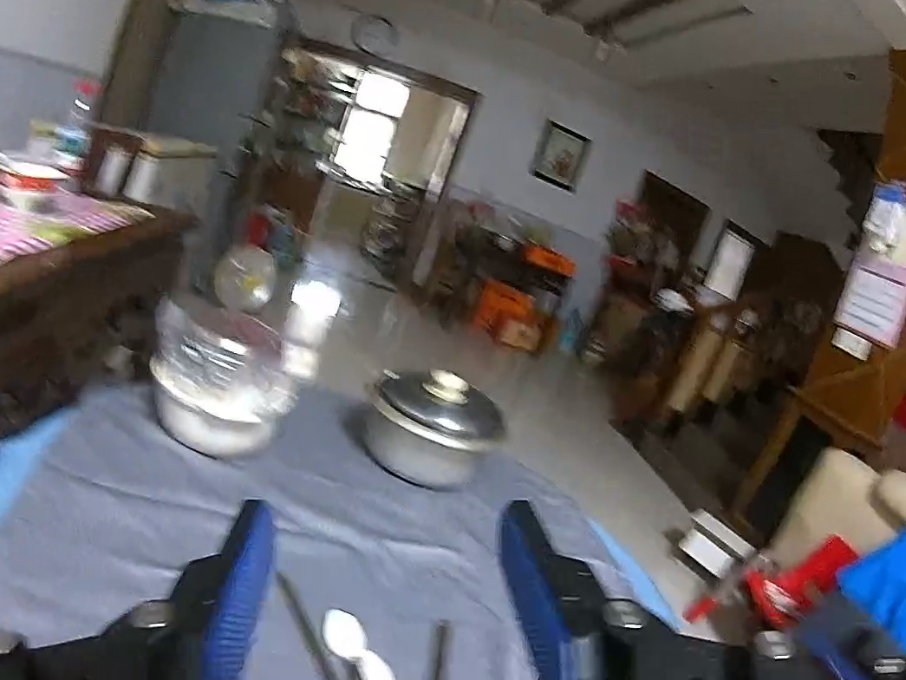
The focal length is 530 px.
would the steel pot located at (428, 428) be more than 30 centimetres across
no

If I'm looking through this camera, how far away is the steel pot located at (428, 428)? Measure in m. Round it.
around 0.70 metres

